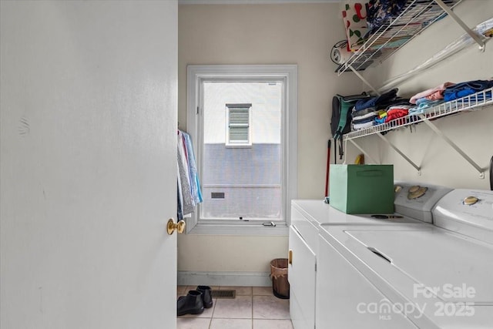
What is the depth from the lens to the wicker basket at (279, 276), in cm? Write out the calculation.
Opposite edges: (278, 258), (280, 298)
Actual size across the line of sight: about 37.5 cm
Size in the image = sqrt((280 - 278)^2 + (298 - 258)^2) = 40 px
Focal length: about 240 px
Depth = focal length * actual size / size in the image = 240 * 37.5 / 40 = 225.0 cm
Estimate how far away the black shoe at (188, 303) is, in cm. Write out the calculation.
Opposite edges: (176, 303), (203, 303)
Actual size across the line of sight: about 21.9 cm
Size in the image = 203 - 176 = 27 px
Depth = focal length * actual size / size in the image = 240 * 21.9 / 27 = 194.7 cm
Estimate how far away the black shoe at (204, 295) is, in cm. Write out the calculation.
Opposite edges: (200, 285), (210, 308)
Actual size across the line of sight: about 21.4 cm
Size in the image = sqrt((210 - 200)^2 + (308 - 285)^2) = 25 px
Depth = focal length * actual size / size in the image = 240 * 21.4 / 25 = 205.4 cm
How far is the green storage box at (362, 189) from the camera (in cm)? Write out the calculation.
Opposite edges: (328, 189), (394, 189)
Actual size across the line of sight: about 38.2 cm
Size in the image = 394 - 328 = 66 px
Depth = focal length * actual size / size in the image = 240 * 38.2 / 66 = 138.9 cm
